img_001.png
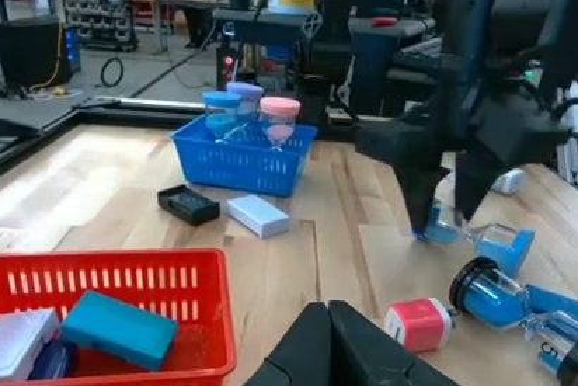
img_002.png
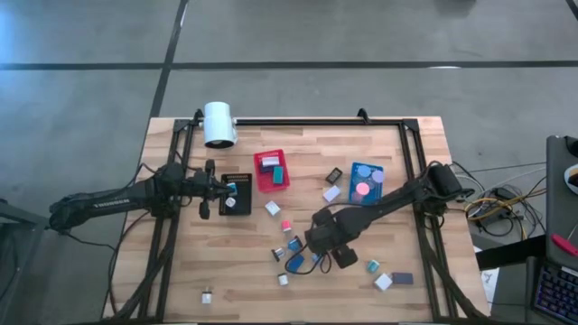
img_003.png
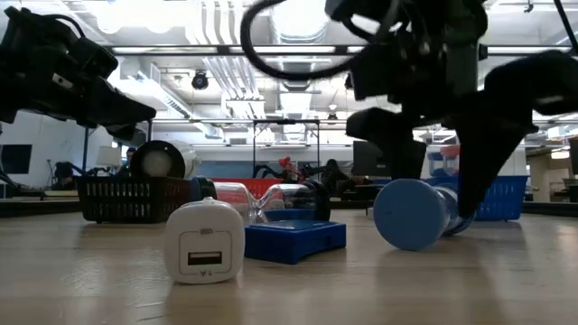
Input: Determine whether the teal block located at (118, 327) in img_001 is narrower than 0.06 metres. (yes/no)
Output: Yes
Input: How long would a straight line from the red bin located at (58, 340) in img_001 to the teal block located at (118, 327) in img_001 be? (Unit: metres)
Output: Taking depth into account, the red bin located at (58, 340) in img_001 and the teal block located at (118, 327) in img_001 are 0.035 metres apart.
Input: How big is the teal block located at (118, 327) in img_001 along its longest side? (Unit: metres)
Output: The longest visible dimension of the teal block located at (118, 327) in img_001 is 0.063 metres.
